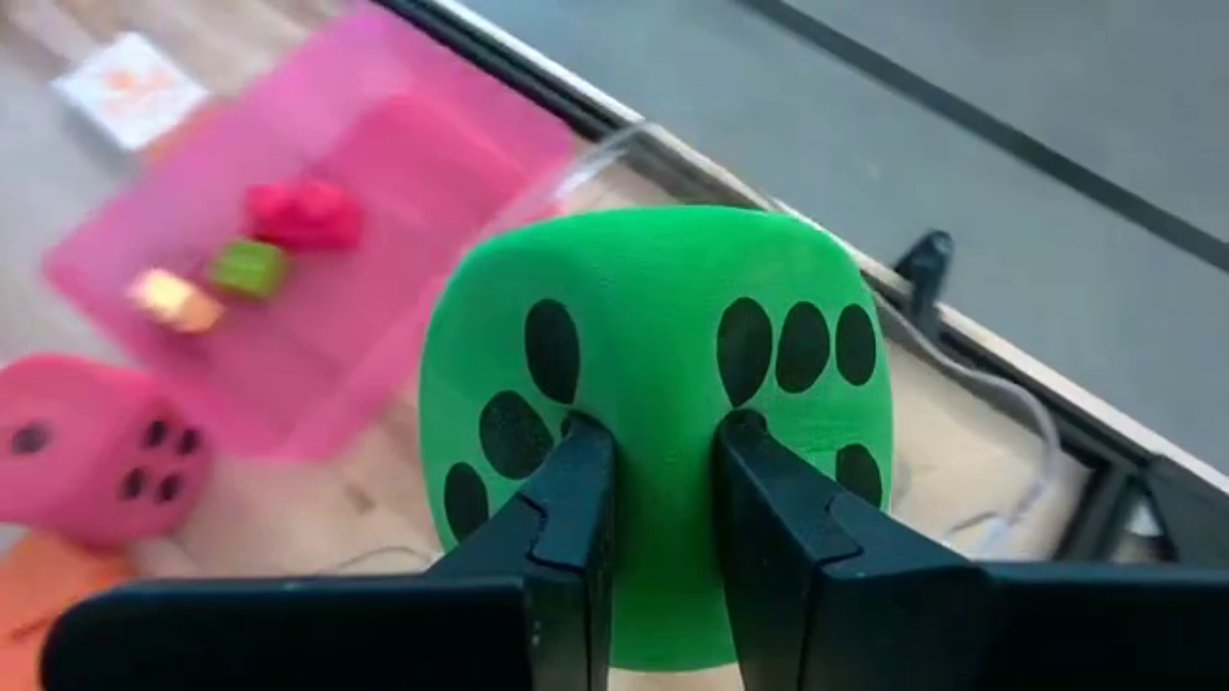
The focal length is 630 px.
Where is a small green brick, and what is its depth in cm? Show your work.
Location: (250, 265)
Edges: (215, 259), (282, 275)
Size in the image = √((282 − 215)² + (275 − 259)²) = 69 px
Real size ≈ 4.0 cm
Distance = focal length × real size / size in the image = 630 × 4.0 / 69 = 36.5 cm
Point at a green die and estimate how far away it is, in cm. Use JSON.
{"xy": [655, 317], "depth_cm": 9.7}
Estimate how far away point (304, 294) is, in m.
0.404
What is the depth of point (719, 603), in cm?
9.6
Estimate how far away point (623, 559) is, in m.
0.093
